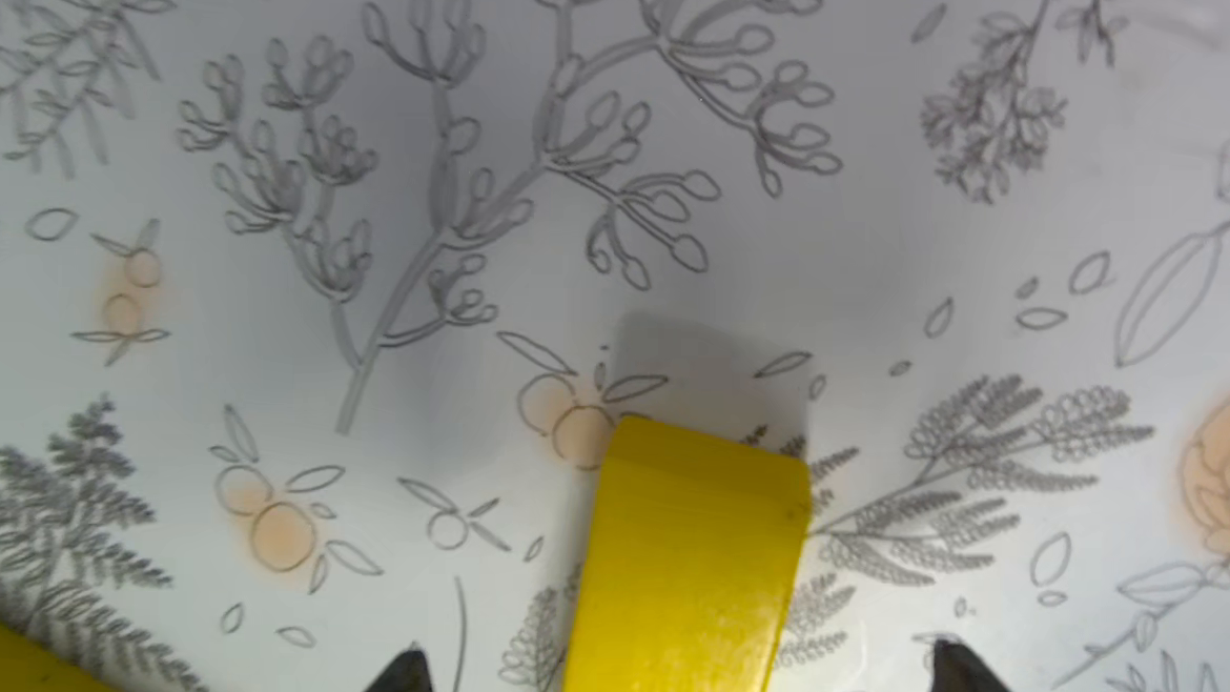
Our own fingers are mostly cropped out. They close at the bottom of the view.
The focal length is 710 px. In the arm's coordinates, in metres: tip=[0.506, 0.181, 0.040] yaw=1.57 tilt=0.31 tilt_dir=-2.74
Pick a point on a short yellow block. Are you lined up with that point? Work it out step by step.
Short yellow block: pixel (688, 523)
Going straight down, the gripper lands at: (686, 640)
Error right in the image ≈ 0.000 m
Error up in the image ≈ 0.018 m
Image right, in the arm's axes = (cos(yaw), sin(yaw)) = (cos(1.57), sin(1.57)) = (0.001, 1.000)
Image up, in the arm's axes = (-sin(yaw), cos(yaw)) = (-1.000, 0.001)
Move = error right × image right + error up × image up = 0.000 × (0.001, 1.000) + 0.018 × (-1.000, 0.001) = (-0.018, 0.000) m
Target = tip + move = (0.506, 0.181) + (-0.018, 0.000) = (0.488, 0.181) m
Length of the move = √((-0.018)² + 0.000²) = 0.018 m
Lined up (within 0.02 m)? 0.018 < 0.02, so yes
